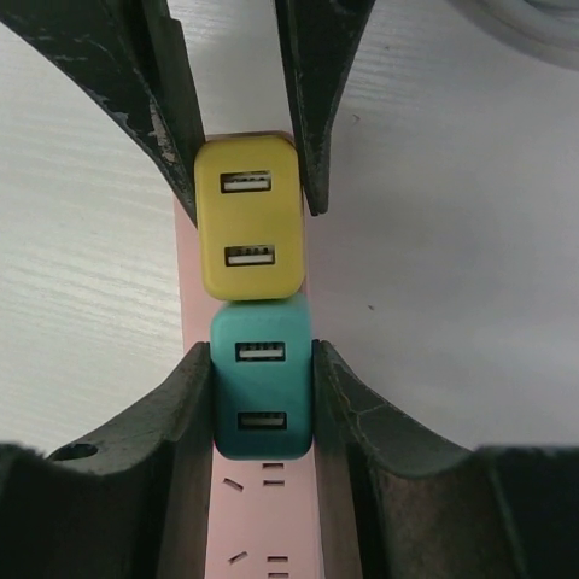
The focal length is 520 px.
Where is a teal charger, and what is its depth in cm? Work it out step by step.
Position in the image: (262, 337)
Opposite edges: (259, 302), (266, 459)
Apparent size = √((266 - 259)² + (459 - 302)²) = 157 px
Physical size ≈ 4.0 cm
Depth = focal length · physical size / apparent size = 520 · 4.0 / 157 = 13.2 cm
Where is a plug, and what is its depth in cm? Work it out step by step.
Position in the image: (247, 165)
Opposite edges: (244, 136), (256, 299)
Apparent size = √((256 - 244)² + (299 - 136)²) = 163 px
Physical size ≈ 3.9 cm
Depth = focal length · physical size / apparent size = 520 · 3.9 / 163 = 12.4 cm
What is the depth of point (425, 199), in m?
0.192
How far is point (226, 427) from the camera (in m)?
0.131
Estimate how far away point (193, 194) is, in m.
0.136
